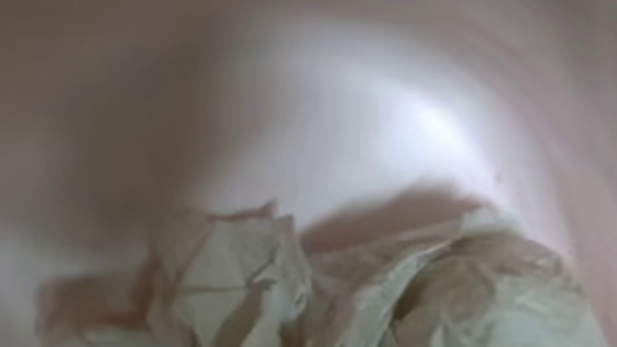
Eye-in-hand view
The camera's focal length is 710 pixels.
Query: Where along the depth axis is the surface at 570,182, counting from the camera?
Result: I'd estimate 11.1 cm.
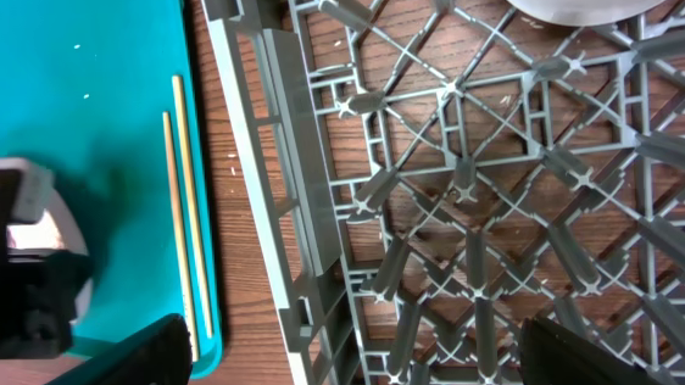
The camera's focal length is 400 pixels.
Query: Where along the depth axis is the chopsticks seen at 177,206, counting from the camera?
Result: I'd estimate 35.5 cm.
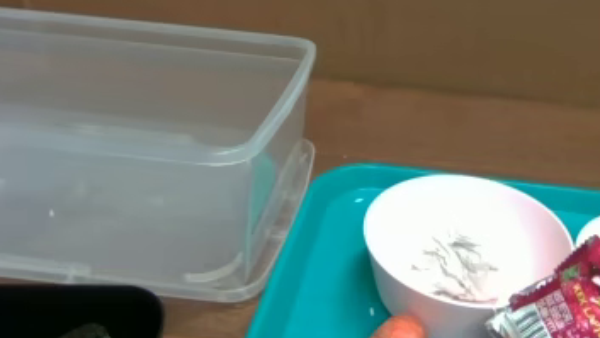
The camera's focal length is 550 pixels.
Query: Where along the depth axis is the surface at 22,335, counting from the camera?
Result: I'd estimate 29.7 cm.
